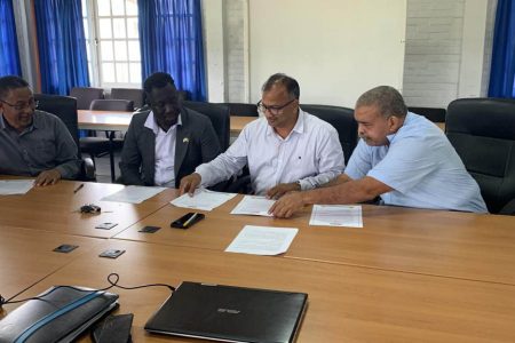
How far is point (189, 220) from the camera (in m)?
1.821
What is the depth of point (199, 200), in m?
2.128
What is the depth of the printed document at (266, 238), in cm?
164.1
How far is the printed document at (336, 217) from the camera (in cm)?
190.4
